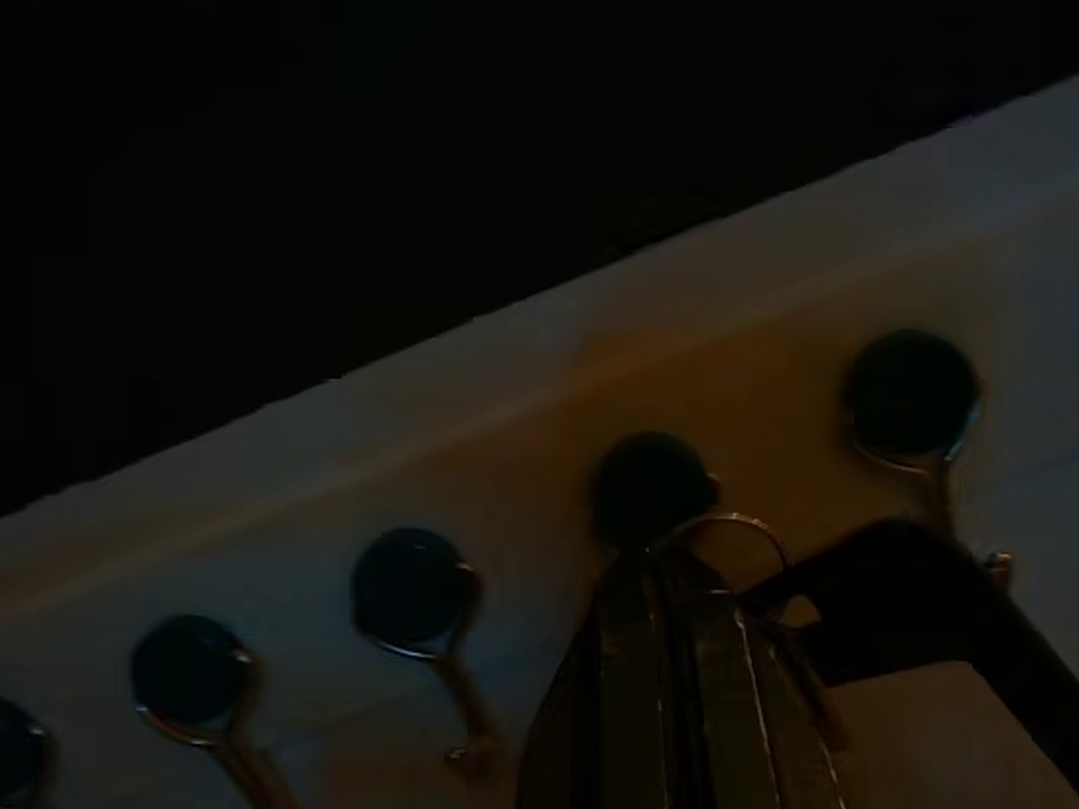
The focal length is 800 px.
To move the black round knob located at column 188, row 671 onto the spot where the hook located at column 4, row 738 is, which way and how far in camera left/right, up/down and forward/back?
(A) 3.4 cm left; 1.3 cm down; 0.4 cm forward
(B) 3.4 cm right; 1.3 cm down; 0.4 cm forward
(A)
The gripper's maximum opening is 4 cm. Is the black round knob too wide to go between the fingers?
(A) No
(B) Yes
(A)
